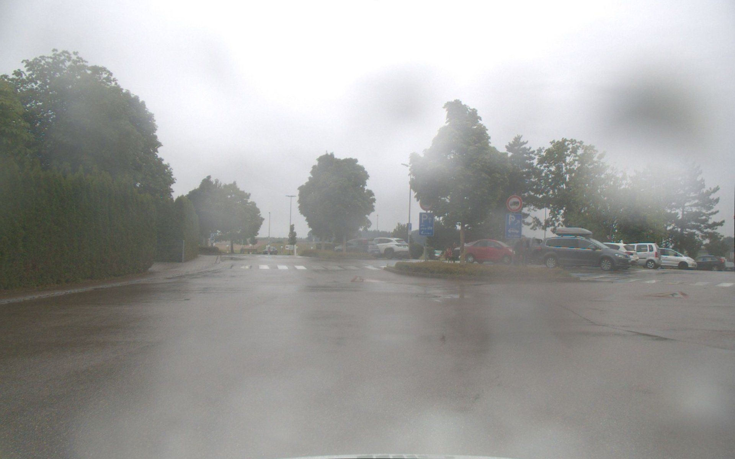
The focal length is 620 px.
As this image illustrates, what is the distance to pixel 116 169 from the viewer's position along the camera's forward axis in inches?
1105

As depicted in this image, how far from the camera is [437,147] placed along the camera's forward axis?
25360 millimetres

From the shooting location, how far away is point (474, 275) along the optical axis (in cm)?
2232

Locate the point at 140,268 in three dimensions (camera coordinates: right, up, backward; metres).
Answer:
(-8.10, -1.42, -21.48)

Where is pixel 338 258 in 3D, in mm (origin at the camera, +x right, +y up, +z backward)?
(-2384, -2125, -41791)

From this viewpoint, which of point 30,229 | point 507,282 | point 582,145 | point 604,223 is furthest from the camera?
point 582,145

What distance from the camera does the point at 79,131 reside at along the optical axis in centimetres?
2579

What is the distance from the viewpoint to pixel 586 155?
245ft

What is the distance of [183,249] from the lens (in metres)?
28.4

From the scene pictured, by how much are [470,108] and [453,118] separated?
0.89 meters

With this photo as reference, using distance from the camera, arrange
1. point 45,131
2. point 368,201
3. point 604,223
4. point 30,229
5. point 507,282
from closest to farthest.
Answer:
point 30,229 < point 507,282 < point 45,131 < point 368,201 < point 604,223

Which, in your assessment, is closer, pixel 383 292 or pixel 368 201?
pixel 383 292

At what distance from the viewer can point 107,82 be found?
87.3 feet

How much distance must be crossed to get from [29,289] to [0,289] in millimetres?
983

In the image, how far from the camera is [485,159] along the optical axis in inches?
904

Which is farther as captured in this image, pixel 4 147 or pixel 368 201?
pixel 368 201

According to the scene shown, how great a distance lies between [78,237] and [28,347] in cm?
334

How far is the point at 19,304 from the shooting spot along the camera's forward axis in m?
15.5

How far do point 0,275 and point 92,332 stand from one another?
4059mm

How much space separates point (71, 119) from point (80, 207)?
10.0 meters

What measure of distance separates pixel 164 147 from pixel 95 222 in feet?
90.4

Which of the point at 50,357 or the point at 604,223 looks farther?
the point at 604,223

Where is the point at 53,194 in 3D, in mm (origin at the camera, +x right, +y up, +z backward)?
(-8462, 782, -16347)
